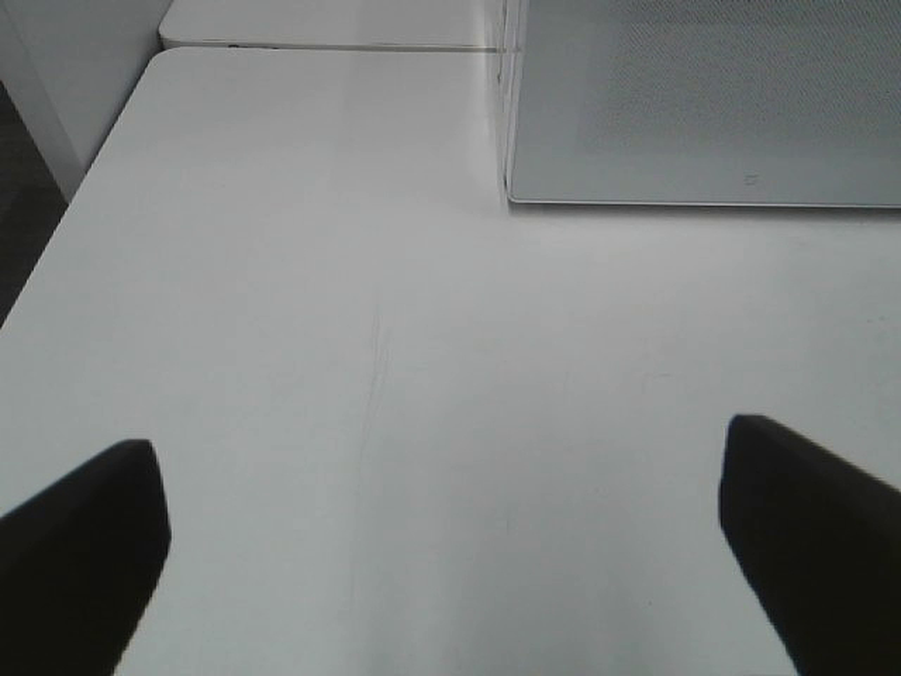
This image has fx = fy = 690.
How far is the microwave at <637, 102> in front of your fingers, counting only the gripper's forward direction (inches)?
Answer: 15.0
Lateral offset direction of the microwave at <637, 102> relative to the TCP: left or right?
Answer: right
